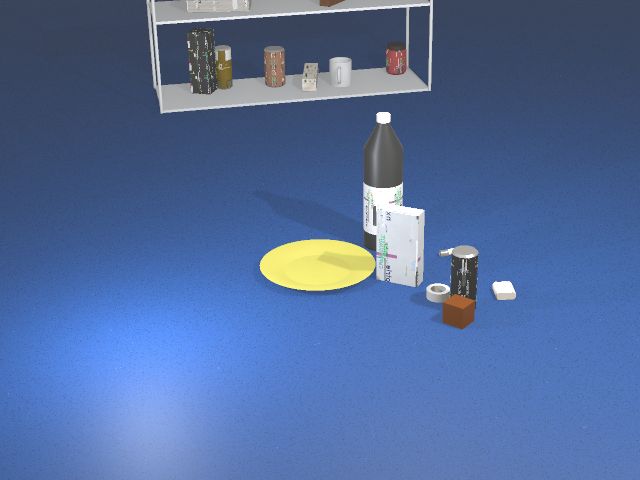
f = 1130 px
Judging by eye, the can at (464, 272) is 2.23 m from the camera.
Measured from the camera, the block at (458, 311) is 2.21 m away.
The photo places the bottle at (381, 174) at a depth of 2.47 m.
